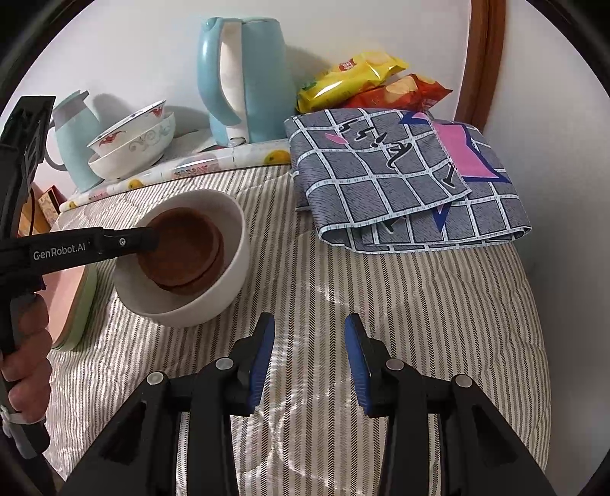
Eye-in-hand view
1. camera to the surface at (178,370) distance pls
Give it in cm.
16.1
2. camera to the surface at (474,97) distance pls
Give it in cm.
30.6
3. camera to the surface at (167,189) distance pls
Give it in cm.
29.5
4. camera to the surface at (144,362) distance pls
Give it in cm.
16.3
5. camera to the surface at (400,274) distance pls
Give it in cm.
19.9
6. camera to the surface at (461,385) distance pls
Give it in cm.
6.0
